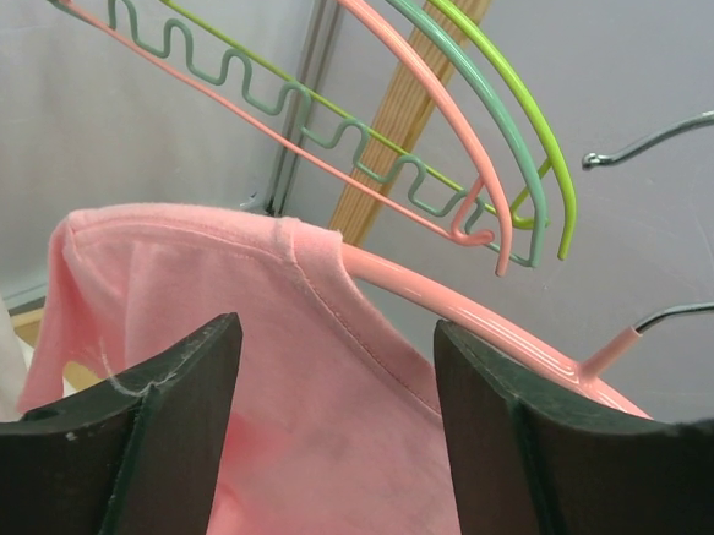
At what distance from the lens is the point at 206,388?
0.361ft

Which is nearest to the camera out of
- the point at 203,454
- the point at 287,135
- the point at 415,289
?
the point at 203,454

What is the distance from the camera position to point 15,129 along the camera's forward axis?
0.469m

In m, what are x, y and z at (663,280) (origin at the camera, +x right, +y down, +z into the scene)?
(0.316, 0.014, 0.501)

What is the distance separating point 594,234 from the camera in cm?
53.0

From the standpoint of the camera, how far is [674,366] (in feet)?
1.719

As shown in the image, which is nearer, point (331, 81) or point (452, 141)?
point (452, 141)

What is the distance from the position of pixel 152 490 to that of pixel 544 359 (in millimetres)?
100

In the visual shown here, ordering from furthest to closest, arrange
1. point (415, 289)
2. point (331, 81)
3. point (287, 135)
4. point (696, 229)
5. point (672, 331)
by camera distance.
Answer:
point (287, 135)
point (331, 81)
point (672, 331)
point (696, 229)
point (415, 289)

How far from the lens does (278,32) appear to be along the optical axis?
0.626 m

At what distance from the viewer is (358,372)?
16.5cm

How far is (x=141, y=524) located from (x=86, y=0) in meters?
0.511

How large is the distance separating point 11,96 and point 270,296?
44.9cm

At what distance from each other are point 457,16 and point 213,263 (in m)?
0.236

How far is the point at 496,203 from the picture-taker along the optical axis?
0.925 ft

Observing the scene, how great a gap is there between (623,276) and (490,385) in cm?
50.7

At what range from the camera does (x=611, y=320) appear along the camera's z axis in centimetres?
55.2

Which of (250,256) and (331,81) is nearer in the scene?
(250,256)

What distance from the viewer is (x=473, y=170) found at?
0.599 m

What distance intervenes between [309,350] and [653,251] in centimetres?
46.1

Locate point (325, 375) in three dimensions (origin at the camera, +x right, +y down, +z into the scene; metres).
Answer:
(-0.012, 0.040, 0.176)

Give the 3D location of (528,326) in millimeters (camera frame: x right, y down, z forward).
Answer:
(221, 76, 626)

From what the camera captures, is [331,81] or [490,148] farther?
[331,81]
